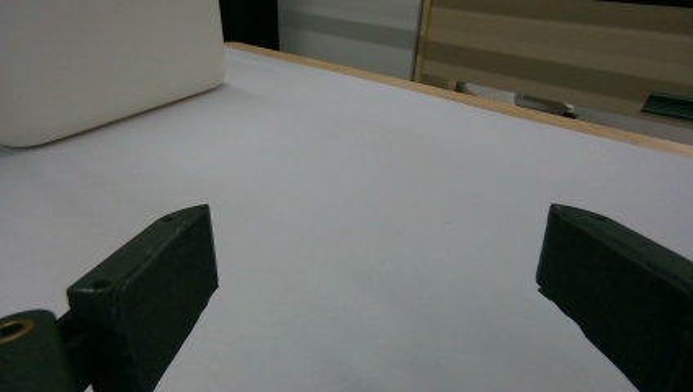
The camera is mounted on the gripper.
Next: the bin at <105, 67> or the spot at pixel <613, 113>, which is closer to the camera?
That's the bin at <105, 67>.
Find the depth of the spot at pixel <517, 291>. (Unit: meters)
0.19 meters from the camera.
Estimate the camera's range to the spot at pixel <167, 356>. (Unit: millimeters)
71 millimeters or so.
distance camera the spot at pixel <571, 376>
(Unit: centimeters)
Estimated at 15 centimeters.
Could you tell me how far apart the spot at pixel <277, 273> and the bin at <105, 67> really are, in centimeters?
About 27 centimeters apart.
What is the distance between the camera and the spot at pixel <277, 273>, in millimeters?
It's roughly 200 millimeters from the lens.
